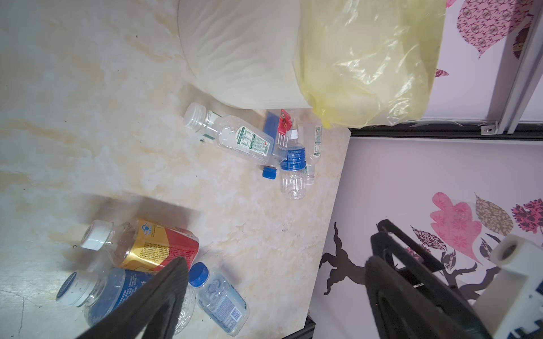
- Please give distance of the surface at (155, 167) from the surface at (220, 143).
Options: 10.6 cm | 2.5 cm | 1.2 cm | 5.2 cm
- 10.6 cm
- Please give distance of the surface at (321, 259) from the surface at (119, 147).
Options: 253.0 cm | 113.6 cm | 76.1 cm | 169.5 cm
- 76.1 cm
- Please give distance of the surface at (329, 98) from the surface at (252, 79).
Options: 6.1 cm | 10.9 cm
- 10.9 cm
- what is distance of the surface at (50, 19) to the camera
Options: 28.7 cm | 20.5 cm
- 20.5 cm
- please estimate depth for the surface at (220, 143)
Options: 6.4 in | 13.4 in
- 13.4 in
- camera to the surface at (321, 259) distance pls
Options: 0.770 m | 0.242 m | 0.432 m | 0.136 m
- 0.770 m
